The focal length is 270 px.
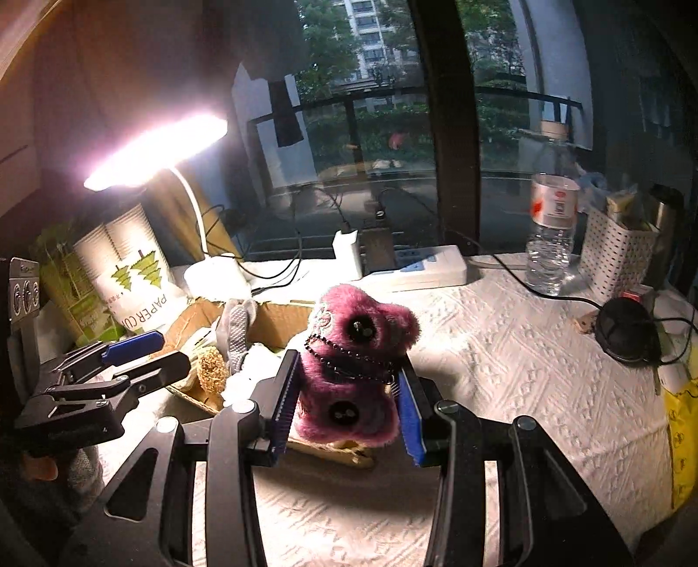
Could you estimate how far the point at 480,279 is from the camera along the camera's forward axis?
353 millimetres

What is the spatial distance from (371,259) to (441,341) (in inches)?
5.63

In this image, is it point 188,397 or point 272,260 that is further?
point 272,260

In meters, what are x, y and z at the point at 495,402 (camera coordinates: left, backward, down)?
(-0.140, -0.204, 0.110)

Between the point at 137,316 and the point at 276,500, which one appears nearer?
the point at 276,500

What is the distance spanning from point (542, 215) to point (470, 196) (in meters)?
0.171

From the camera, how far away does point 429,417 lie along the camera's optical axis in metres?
0.075

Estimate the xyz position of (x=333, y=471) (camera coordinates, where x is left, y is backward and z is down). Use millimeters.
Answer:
(10, -185, 156)

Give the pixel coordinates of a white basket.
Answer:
[619, 253]

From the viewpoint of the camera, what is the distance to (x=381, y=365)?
0.350 ft

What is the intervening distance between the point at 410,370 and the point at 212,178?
0.511 metres

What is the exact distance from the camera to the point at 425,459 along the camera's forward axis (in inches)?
2.56

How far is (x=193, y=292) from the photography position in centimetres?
37.8

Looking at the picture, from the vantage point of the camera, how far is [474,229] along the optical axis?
16.77 inches

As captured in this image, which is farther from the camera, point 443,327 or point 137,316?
point 137,316

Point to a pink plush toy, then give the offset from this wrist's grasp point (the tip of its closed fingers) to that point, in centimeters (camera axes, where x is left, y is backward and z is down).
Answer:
(353, 371), offset (-0.2, 2.3, -0.1)

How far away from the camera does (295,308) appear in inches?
10.66

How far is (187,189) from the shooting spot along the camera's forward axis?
303mm

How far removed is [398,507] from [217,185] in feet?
1.846
